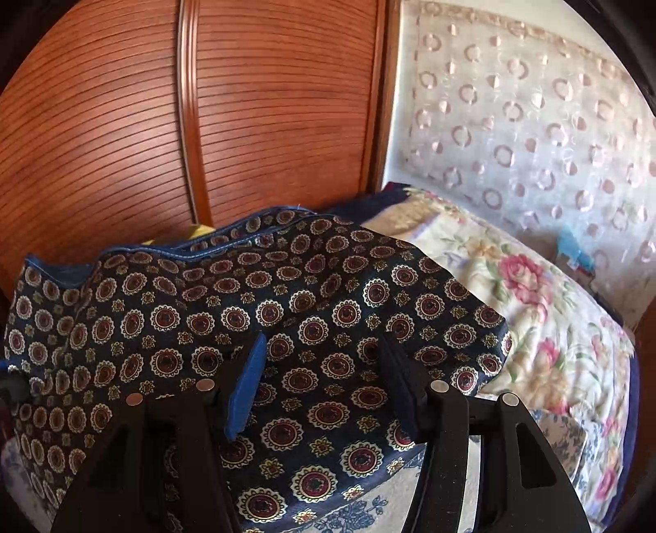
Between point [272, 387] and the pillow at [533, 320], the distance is 0.761 metres.
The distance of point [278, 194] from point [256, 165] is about 0.126 metres.
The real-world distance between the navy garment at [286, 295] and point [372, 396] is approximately 0.069 metres.
